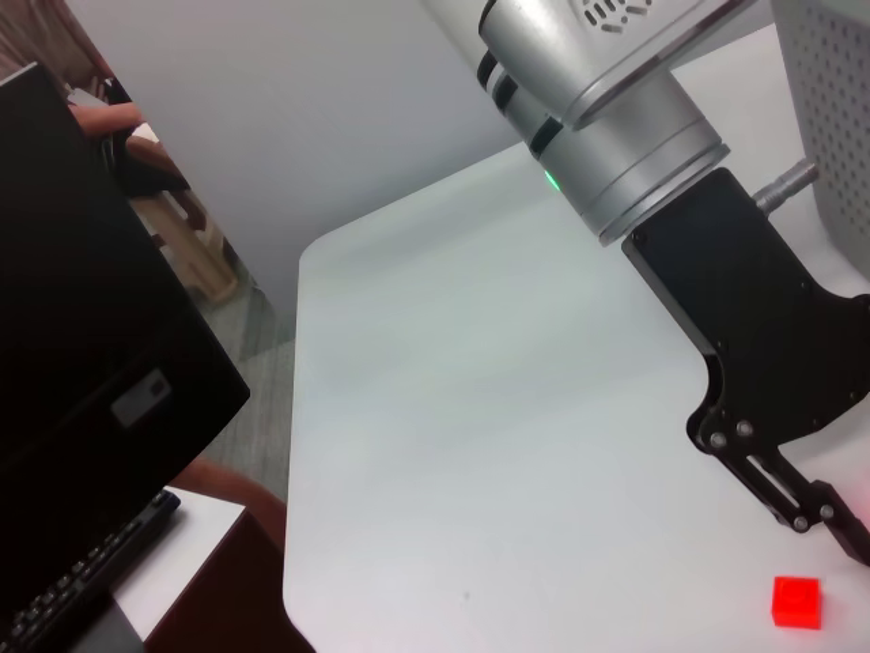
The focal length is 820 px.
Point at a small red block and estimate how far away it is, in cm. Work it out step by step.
Location: (795, 595)
Edge pixels: (796, 578), (796, 626)
Size in pixels = 626 - 578 = 48 px
Actual size ≈ 1.6 cm
Distance = focal length · actual size / size in pixels = 820 · 1.6 / 48 = 27.3 cm
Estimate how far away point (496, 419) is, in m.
0.447
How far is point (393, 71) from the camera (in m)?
0.684
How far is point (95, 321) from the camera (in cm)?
65.7
